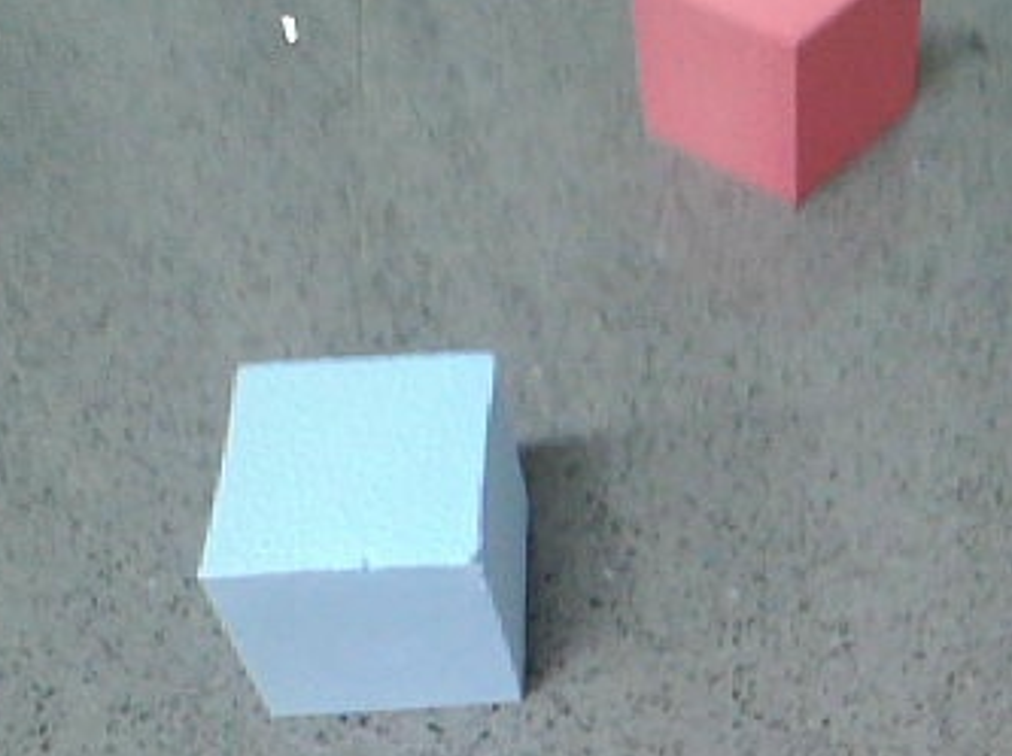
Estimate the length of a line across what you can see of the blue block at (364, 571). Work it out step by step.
Physical size ~ 8.2 cm
Edges: (355, 358), (370, 710)
Size in pixels = sqrt((370 - 355)**2 + (710 - 358)**2) = 352 px
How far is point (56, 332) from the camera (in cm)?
44.0
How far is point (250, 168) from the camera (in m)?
0.48
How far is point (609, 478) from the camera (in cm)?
39.3
